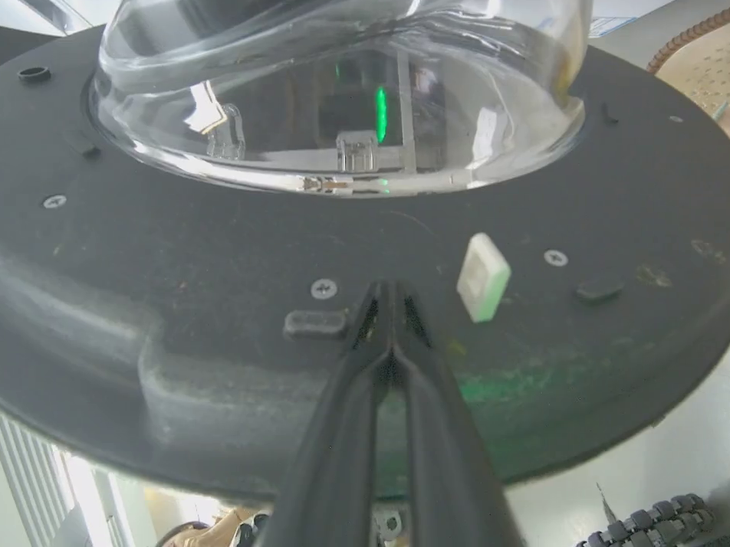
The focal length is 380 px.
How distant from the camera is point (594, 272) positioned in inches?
4.88

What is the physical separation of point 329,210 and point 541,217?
0.081 metres

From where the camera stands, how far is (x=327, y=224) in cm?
13.6

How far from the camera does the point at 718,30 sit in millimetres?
301

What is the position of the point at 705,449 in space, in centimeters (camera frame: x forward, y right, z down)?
(49.9, 48.8, 25.3)

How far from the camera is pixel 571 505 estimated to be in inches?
30.59

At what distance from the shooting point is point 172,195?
0.472 ft

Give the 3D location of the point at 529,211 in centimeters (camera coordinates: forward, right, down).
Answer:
(14.1, 6.3, -2.4)

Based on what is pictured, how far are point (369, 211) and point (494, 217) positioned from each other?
47 millimetres

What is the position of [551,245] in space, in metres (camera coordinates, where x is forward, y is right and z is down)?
(0.131, 0.067, -0.010)

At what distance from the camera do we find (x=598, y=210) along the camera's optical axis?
14.3cm

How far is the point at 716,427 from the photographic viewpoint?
19.01 inches

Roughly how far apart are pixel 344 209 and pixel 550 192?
0.276 ft

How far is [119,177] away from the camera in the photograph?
5.91 inches

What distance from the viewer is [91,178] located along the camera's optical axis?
149 mm
